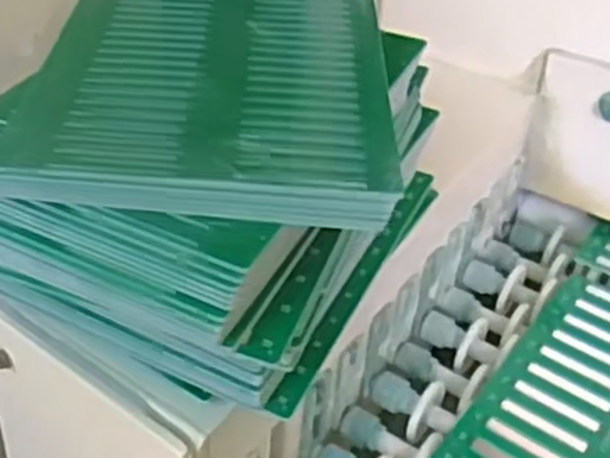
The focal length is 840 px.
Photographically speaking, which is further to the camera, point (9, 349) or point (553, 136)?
point (553, 136)

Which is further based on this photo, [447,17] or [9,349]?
[447,17]

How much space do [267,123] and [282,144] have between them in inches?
0.67

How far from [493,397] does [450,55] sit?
276mm

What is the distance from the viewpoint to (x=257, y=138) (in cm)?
33.8

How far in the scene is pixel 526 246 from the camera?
27.75 inches

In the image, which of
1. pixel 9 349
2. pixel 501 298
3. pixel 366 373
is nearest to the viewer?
pixel 9 349

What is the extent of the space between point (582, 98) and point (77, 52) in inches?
16.28

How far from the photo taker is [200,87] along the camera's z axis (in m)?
0.36

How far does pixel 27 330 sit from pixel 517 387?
303mm

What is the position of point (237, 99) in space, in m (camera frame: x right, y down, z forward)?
(-0.029, -0.056, 0.360)

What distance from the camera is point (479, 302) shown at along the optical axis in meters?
0.64

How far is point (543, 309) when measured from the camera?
24.15 inches

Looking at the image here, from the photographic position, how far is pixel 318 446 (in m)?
0.52

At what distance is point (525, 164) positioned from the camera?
688mm

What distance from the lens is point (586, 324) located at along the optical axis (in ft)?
1.97

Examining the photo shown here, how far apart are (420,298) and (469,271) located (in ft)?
0.23

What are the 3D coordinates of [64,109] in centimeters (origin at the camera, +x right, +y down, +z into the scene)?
(-10.1, -5.0, 34.6)

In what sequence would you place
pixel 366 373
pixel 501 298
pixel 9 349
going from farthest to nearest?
1. pixel 501 298
2. pixel 366 373
3. pixel 9 349

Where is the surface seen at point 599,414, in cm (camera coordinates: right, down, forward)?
(17.3, 10.9, 54.2)

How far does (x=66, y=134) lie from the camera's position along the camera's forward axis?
332 mm
